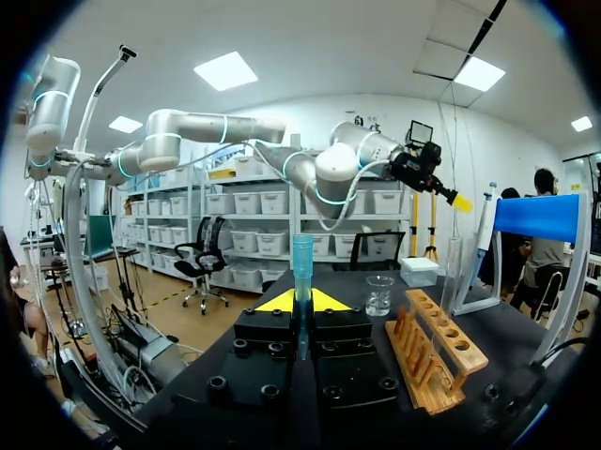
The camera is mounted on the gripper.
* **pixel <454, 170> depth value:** 2021 mm
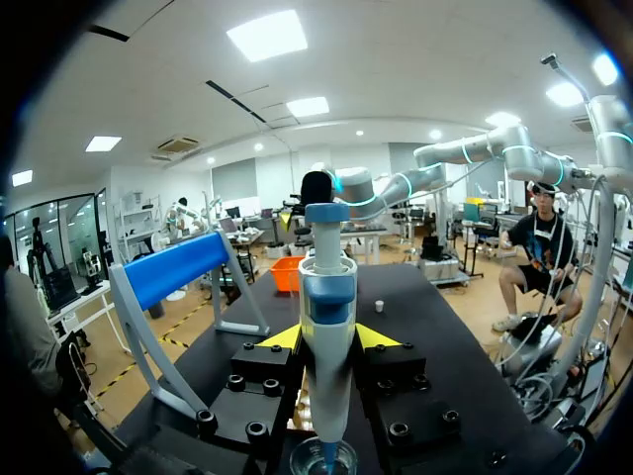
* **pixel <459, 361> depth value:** 311 mm
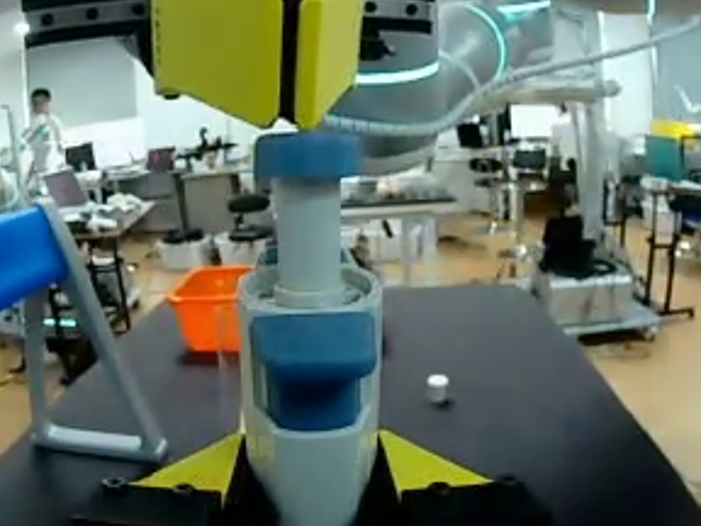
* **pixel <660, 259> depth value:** 3405 mm
